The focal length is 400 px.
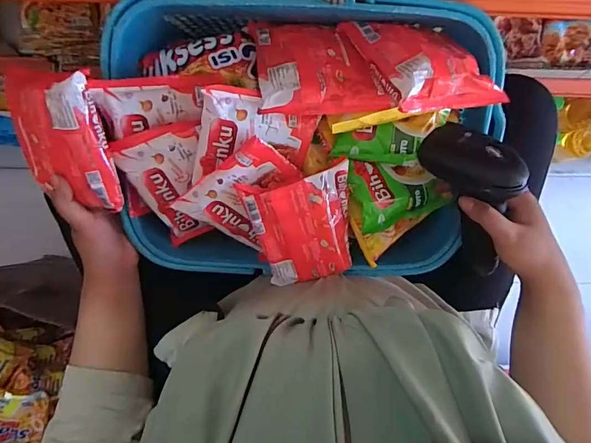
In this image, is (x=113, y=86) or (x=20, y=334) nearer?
(x=113, y=86)

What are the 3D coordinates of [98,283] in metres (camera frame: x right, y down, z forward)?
(-0.208, 0.065, 0.423)

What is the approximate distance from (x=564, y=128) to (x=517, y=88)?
0.457 m

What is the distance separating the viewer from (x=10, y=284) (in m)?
0.723

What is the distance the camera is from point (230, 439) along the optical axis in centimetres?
21.8

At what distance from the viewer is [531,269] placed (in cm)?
36.6

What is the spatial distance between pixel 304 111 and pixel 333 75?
44 millimetres

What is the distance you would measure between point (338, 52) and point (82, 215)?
0.973 ft

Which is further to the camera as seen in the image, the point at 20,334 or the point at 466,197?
the point at 20,334

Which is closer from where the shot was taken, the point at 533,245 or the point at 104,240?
the point at 533,245

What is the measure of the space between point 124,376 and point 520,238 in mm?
409

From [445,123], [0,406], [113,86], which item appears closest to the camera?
[113,86]

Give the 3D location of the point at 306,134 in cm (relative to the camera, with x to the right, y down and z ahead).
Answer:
(1.1, -8.3, 37.9)

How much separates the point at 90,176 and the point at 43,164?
0.193ft

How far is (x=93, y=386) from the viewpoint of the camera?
40.5 centimetres

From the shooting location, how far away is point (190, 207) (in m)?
0.393

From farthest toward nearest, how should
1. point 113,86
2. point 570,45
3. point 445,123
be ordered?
1. point 570,45
2. point 445,123
3. point 113,86

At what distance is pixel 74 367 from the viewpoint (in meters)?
0.416

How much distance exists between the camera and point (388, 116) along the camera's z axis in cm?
37.1

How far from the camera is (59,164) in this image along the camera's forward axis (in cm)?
36.7

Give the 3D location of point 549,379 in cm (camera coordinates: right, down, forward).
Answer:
(24.3, 15.1, 37.7)

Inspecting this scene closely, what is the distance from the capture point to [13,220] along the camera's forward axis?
3.931ft

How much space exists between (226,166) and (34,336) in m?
0.780
